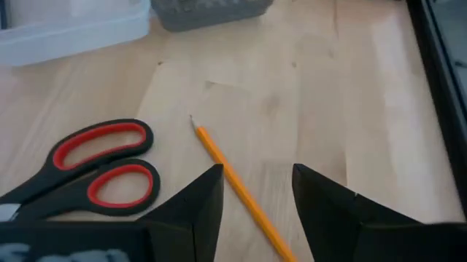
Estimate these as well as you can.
Euclidean distance to the orange pencil from fingertips: 3.1 inches
